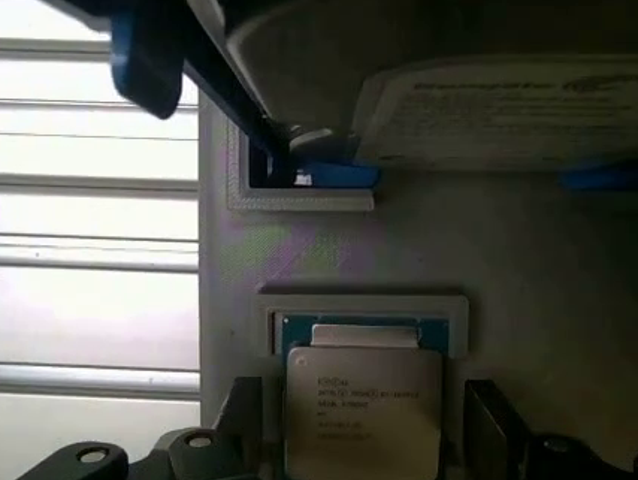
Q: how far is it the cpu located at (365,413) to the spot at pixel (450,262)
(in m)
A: 0.048 m or so.
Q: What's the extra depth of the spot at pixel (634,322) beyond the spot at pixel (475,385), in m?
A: It's 0.025 m deeper.
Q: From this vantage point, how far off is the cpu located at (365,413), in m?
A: Its depth is about 0.158 m.
